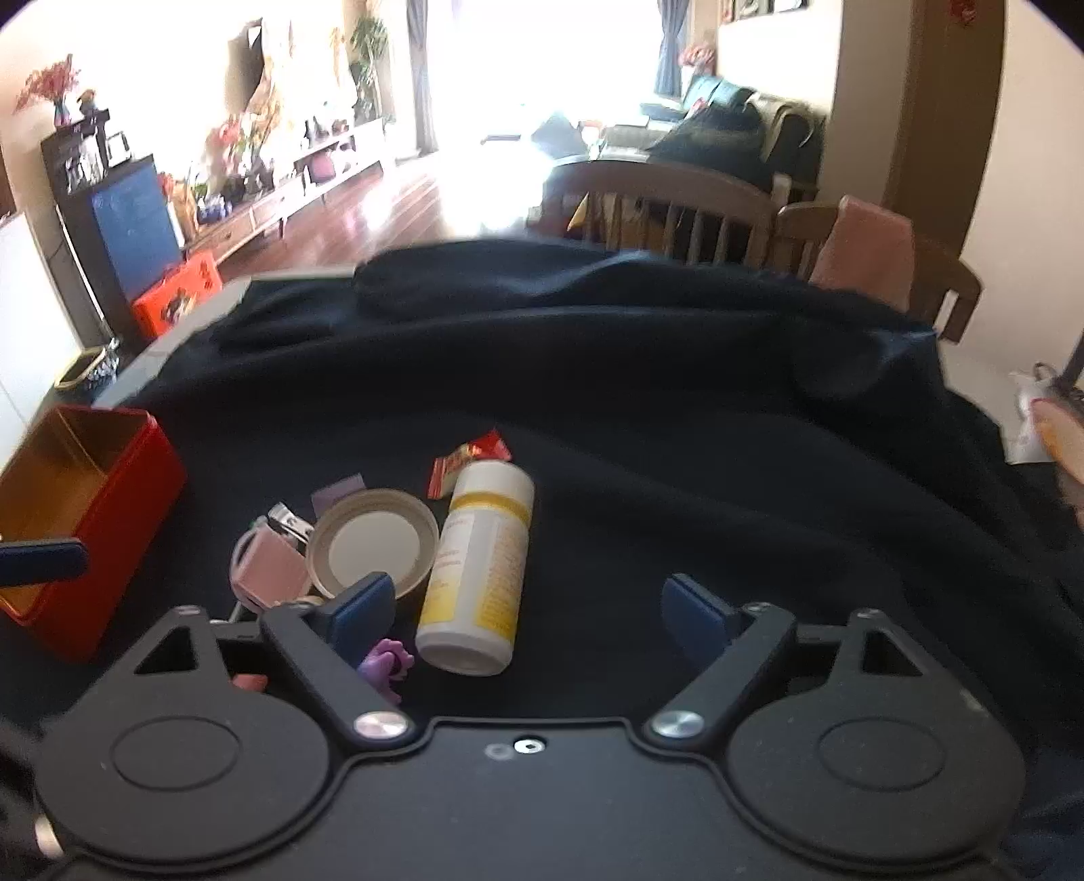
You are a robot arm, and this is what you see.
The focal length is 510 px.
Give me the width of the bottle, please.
Roughly 4.3 cm.

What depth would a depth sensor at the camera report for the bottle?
About 22.1 cm.

